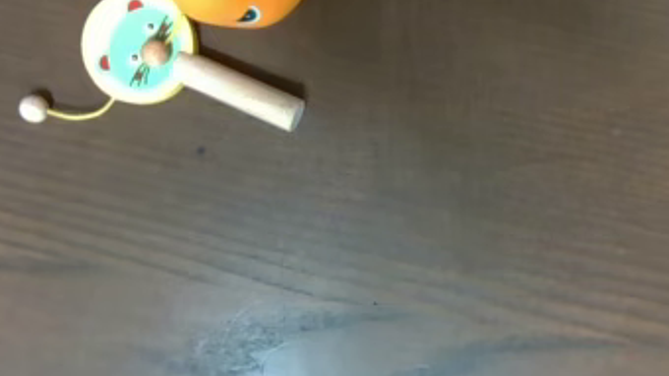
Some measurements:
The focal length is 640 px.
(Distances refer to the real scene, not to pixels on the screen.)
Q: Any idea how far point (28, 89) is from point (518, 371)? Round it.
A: 10 in
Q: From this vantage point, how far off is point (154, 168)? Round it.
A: 12 in
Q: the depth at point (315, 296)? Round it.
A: 12 in
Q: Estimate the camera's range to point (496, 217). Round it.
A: 12 in
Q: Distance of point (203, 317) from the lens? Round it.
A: 12 in
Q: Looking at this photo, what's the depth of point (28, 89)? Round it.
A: 12 in
